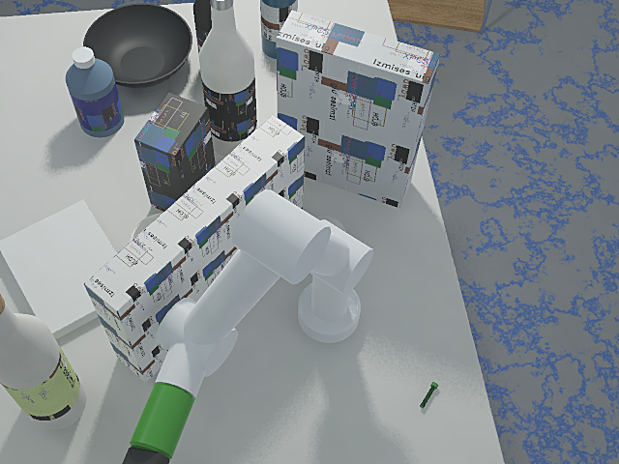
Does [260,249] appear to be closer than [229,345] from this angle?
Yes

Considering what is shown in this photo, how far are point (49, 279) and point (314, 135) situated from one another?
0.419 meters

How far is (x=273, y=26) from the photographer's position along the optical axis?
52.11 inches

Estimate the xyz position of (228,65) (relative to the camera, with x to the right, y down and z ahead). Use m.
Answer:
(-0.109, -0.225, 1.111)

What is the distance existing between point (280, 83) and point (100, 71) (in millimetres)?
287

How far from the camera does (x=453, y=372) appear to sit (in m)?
1.107

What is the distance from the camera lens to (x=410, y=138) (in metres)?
1.095

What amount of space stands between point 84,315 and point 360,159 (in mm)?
438

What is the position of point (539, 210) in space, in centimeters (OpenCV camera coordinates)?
(60.3, -5.7, 216.7)

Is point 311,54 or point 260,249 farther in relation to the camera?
point 311,54

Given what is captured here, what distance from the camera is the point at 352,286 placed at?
3.299 feet

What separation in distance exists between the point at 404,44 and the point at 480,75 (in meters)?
1.441

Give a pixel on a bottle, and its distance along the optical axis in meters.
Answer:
(94, 94), 1.207 meters

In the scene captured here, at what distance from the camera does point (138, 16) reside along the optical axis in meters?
1.382

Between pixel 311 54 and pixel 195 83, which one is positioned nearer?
pixel 311 54

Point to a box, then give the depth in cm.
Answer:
(354, 104), 108.1 cm

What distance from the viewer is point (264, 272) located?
798 millimetres

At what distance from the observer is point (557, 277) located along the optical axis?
81.26 inches

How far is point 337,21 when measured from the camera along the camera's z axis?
1435 millimetres
